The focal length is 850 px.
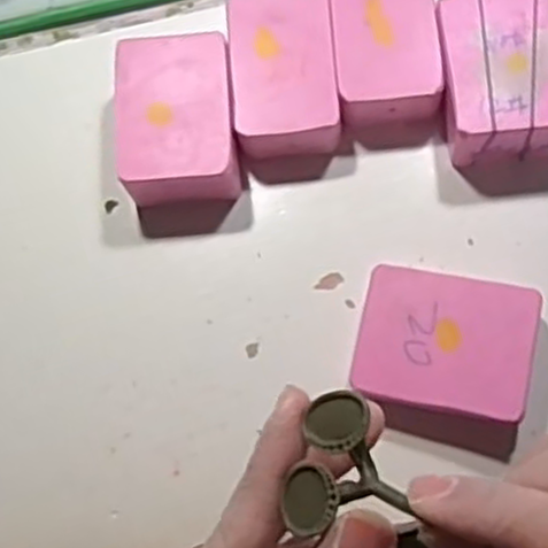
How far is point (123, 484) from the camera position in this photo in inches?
13.98

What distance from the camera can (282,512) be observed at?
227mm

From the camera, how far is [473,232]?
14.61 inches

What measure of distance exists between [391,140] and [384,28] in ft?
0.161

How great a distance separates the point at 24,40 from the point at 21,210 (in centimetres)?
9.0

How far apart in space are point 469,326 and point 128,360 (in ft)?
0.475

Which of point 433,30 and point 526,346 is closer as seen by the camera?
point 526,346

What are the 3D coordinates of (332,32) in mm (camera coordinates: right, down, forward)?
(26, -106, 375)

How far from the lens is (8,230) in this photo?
0.391 metres

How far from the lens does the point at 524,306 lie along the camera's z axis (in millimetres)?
336

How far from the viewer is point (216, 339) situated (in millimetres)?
369

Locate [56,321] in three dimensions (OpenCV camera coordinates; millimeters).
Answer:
(-94, 21, 376)

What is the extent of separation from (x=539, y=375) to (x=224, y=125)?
169mm

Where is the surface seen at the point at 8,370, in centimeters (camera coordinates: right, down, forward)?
(-11.4, 4.2, 37.3)

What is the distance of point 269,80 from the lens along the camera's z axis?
1.218ft

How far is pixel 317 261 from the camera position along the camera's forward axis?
1.230ft

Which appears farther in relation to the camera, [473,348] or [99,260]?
[99,260]

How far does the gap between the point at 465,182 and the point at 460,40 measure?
6.1 cm

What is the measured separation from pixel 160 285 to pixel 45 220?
0.207ft

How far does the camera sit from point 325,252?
1.231ft

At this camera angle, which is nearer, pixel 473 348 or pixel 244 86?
pixel 473 348
